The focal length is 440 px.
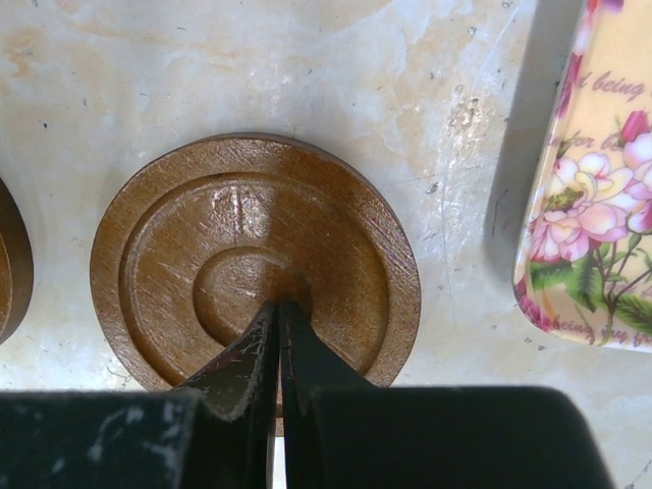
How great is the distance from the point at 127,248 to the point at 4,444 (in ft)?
0.39

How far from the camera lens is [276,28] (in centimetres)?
12.2

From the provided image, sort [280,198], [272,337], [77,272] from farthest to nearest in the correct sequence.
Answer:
1. [77,272]
2. [280,198]
3. [272,337]

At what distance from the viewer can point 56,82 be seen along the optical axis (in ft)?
0.43

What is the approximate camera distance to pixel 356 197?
0.426ft

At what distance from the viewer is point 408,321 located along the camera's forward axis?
0.14 m

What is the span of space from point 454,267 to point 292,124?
0.225 feet

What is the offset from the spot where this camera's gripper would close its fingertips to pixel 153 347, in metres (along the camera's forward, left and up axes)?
(0.006, 0.047, -0.016)

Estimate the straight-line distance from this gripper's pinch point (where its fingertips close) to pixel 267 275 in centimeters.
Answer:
1.3

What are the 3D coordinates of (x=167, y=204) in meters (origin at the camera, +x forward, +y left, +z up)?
(0.135, 0.050, 0.013)

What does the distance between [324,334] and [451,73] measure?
0.09m

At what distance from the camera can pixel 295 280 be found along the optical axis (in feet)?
0.47

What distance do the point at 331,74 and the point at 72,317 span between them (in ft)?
0.42

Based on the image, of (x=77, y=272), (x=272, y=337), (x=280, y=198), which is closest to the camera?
(x=272, y=337)

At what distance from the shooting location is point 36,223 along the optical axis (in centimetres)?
14.8

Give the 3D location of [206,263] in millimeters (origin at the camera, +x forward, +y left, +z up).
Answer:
(142, 40, -6)

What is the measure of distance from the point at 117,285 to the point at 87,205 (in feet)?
0.10

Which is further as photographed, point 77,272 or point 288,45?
point 77,272

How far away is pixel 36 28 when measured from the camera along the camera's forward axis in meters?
0.12

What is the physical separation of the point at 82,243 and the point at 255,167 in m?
0.07

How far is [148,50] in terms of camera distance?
0.412ft

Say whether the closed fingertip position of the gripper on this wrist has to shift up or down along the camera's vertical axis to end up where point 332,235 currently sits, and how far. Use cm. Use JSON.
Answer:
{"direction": "up", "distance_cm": 2.4}

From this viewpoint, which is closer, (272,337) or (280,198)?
(272,337)

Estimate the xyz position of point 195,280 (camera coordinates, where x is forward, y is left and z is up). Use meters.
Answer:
(0.145, 0.044, -0.012)

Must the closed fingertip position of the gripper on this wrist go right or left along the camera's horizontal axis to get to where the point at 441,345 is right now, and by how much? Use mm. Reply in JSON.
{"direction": "right", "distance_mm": 55}

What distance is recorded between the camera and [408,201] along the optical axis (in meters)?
0.14
